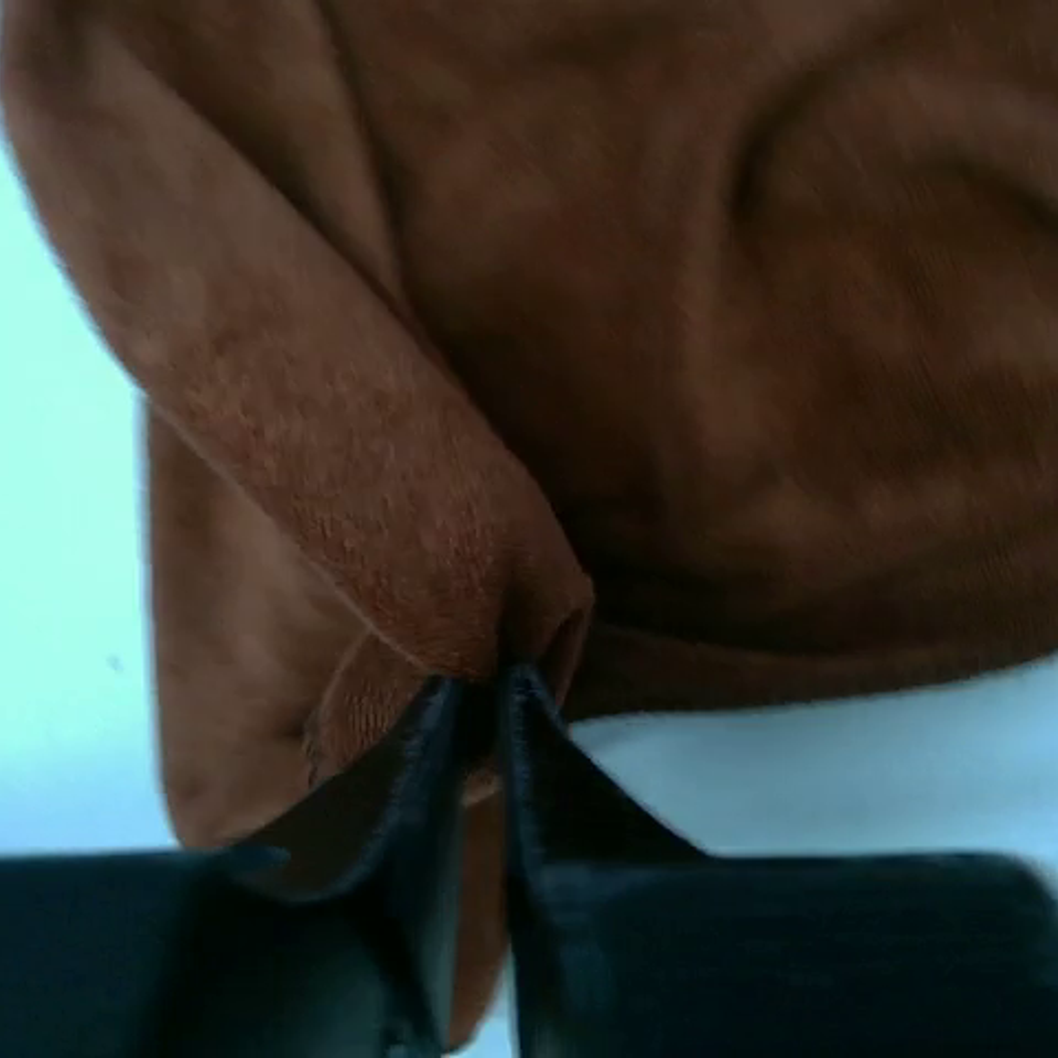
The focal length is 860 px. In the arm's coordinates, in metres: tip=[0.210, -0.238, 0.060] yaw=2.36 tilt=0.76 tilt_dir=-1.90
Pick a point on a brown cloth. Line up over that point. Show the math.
Brown cloth: pixel (792, 325)
Going straight down, the gripper lands at: (487, 678)
Offset right in the picture ~ 0.044 m
Offset up in the picture ~ 0.061 m
Picture right, in the arm's axes = (cos(yaw), sin(yaw)) = (cos(2.36), sin(2.36)) = (-0.710, 0.704)
Picture up, in the arm's axes = (-sin(yaw), cos(yaw)) = (-0.704, -0.710)
Move = offset right * picture right + offset up * picture up = 0.044 * (-0.710, 0.704) + 0.061 * (-0.704, -0.710) = (-0.074, -0.012) m
Goal = tip + move = (0.210, -0.238) + (-0.074, -0.012) = (0.136, -0.250) m
Distance to move = sqrt((-0.074)**2 + (-0.012)**2) = 0.075 m
Lined up already (within 0.02 m)? 0.075 >= 0.02, so no
